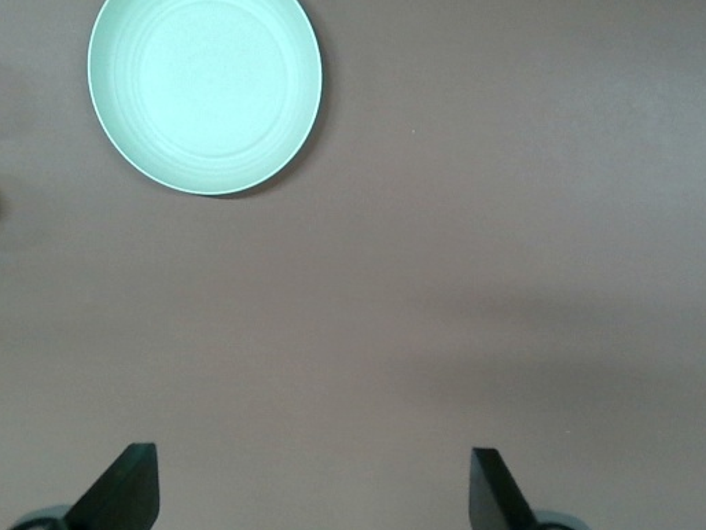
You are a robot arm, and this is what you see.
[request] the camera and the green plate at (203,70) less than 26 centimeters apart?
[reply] no
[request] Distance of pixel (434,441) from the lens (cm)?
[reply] ~60.4 centimeters
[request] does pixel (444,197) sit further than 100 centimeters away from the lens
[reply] no
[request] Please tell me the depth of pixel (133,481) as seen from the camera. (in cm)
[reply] ~13.4 centimeters
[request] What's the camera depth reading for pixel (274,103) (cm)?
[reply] ~53.7 centimeters
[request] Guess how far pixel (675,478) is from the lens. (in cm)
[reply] ~61.0 centimeters
